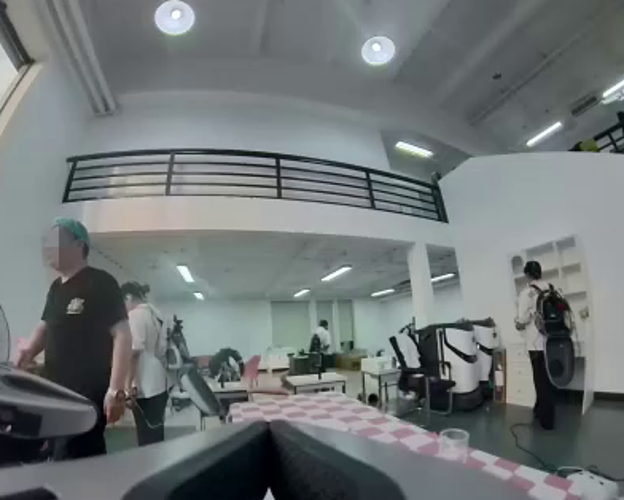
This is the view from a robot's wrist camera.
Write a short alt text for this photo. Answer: People stand in a large white room with a railed balcony above and a checkered tablecloth in front.
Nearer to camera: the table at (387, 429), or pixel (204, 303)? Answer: table at (387, 429)
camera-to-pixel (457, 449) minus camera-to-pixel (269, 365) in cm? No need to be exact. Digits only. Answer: -555
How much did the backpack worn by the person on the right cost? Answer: Can't tell from the photo.
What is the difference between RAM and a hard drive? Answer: RAM holds data temporarily while the computer is working, while a hard drive keeps it even when the power is off.
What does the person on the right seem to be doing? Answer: Standing at the white shelves, perhaps handling something there.
